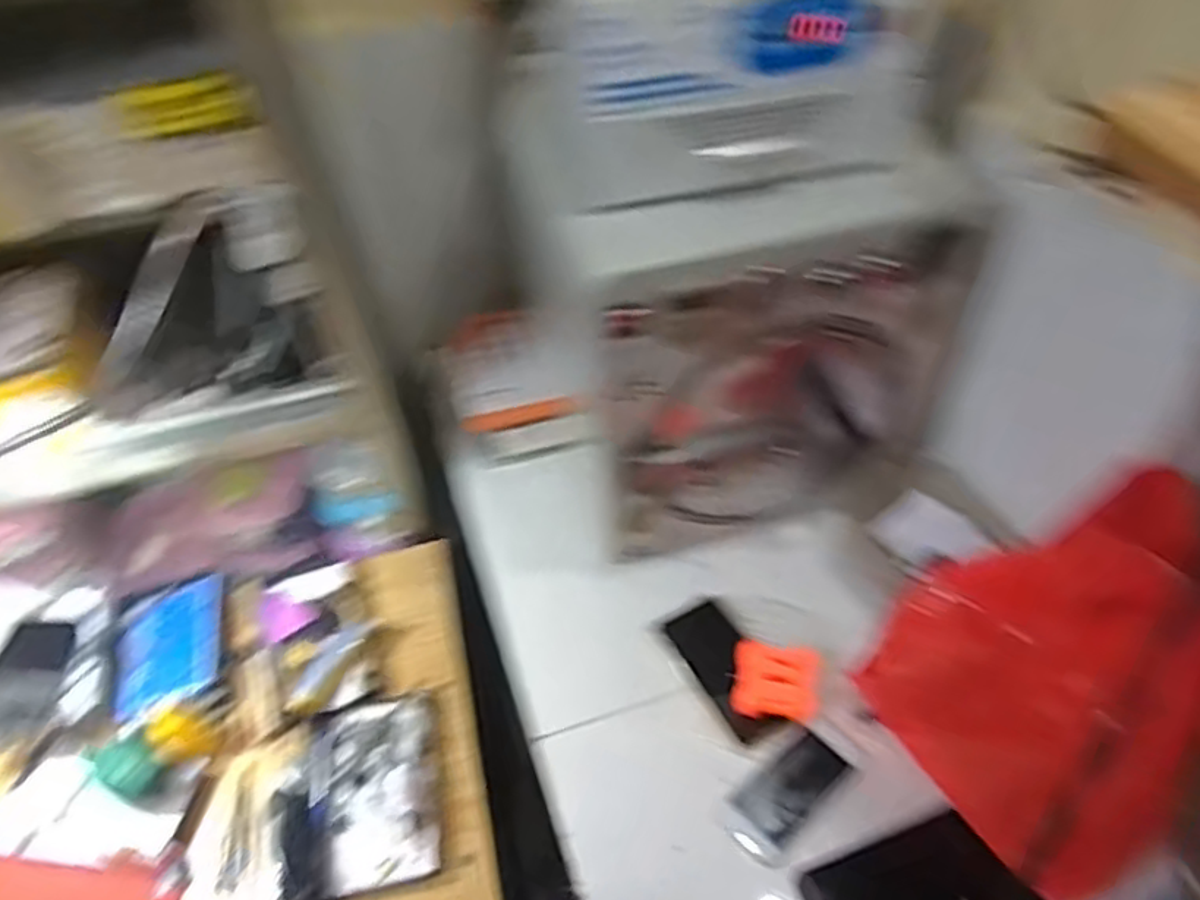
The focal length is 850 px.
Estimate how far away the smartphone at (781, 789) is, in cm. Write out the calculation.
Opposite edges: (825, 740), (740, 847)
Actual size across the line of sight ≈ 12.3 cm
Size in pixels = √((825 − 740)² + (847 − 740)²) = 137 px
Depth = focal length × actual size / size in pixels = 850 × 12.3 / 137 = 76.3 cm
